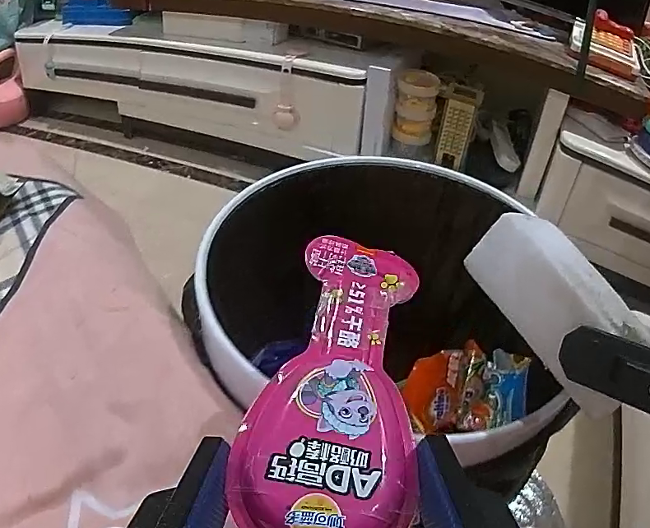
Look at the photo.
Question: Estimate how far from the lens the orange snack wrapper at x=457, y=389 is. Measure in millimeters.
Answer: 279

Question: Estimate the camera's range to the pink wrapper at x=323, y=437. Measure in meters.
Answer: 0.11

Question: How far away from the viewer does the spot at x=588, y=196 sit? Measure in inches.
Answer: 36

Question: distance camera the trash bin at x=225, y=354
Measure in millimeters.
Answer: 195

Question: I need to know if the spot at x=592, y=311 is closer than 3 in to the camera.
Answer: no

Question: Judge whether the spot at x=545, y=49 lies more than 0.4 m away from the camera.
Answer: yes

